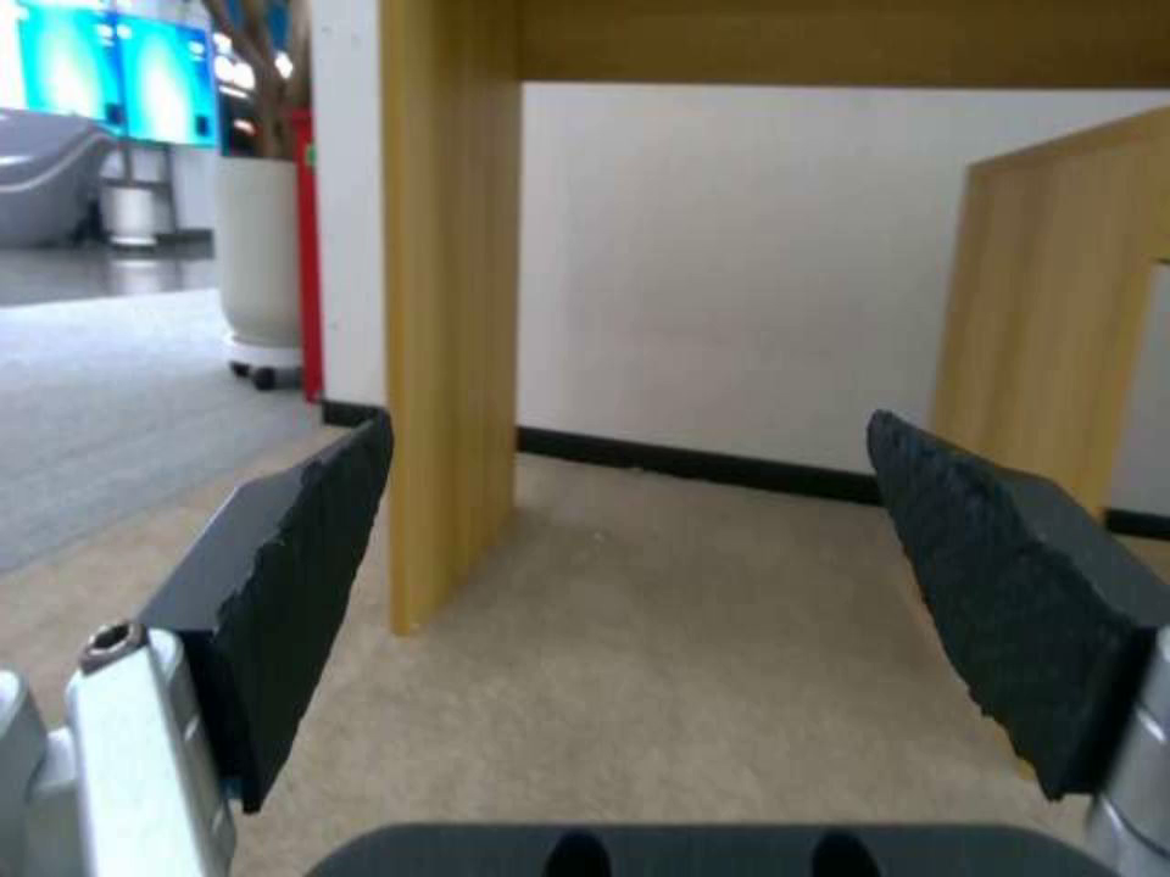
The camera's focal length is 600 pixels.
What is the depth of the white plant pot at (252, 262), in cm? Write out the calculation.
Real size ≈ 24.3 cm
Edge pixels: (217, 263), (299, 261)
Size in pixels = √((299 - 217)² + (263 - 261)²) = 82 px
Depth = focal length · real size / size in pixels = 600 · 24.3 / 82 = 177.8 cm
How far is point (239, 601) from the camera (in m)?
0.077
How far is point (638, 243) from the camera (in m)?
1.241
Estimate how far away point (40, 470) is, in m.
1.145
